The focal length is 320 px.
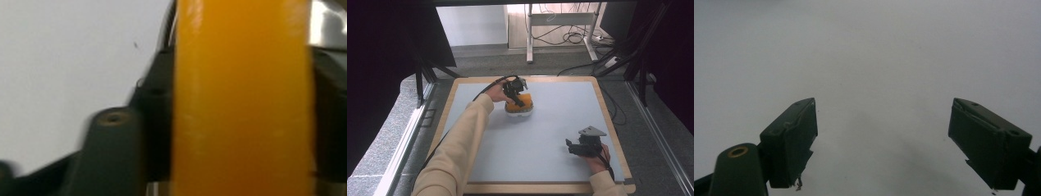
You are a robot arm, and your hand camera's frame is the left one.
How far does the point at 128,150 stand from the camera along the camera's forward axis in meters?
0.069

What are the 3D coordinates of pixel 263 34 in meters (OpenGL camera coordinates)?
(0.021, 0.015, -0.071)

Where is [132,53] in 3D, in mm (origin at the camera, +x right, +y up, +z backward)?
(-21, 24, -173)

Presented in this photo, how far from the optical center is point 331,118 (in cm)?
7.7

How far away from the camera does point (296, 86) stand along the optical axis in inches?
2.80

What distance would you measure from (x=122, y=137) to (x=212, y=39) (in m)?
0.030

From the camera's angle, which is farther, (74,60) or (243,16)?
(74,60)

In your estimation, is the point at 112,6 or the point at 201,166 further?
the point at 112,6

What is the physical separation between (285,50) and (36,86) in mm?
148

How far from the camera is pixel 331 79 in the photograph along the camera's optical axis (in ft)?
0.266

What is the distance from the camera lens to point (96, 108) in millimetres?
175

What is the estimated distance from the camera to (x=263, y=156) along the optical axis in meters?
0.070

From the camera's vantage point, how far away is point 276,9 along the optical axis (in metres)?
0.071

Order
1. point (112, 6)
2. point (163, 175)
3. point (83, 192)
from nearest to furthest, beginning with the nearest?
point (83, 192) → point (163, 175) → point (112, 6)

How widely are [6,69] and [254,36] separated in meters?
0.157

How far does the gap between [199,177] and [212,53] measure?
0.095 ft

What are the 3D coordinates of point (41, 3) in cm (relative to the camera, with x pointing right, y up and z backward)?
(-7.2, 5.3, -18.3)

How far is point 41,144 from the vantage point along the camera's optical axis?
7.08 inches

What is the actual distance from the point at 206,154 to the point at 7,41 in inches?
6.13

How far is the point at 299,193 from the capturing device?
70 millimetres

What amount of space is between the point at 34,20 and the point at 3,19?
1.7cm

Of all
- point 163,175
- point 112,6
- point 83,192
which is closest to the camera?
point 83,192
